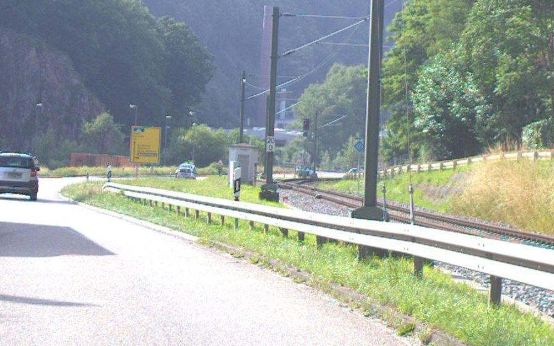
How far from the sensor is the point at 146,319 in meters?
19.5

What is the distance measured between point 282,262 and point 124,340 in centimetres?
1248

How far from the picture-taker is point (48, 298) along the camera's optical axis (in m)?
22.1

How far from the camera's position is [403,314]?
776 inches

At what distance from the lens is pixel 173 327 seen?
61.5 feet

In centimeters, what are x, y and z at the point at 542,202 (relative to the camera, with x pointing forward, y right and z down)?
(5596, 700, 77)

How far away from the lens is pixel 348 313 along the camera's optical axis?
67.9ft

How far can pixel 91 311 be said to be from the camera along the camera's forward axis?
2040cm

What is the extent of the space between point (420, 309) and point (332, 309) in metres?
1.87

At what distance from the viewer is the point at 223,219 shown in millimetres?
42373

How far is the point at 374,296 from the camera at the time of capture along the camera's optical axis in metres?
22.0

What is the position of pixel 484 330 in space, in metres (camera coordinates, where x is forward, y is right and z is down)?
(16.42, 1.60, 1.21)

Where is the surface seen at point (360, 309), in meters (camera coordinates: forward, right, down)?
(21.32, 0.84, 1.36)

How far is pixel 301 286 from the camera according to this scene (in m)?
25.1

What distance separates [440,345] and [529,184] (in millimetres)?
41788
